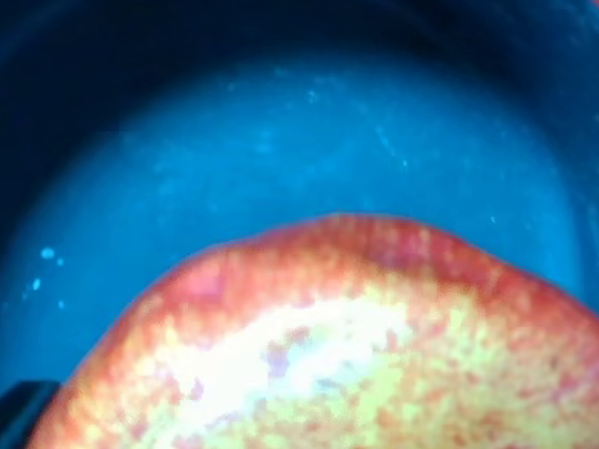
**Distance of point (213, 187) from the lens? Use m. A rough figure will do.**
0.18 m.

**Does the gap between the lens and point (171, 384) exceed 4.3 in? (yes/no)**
No.

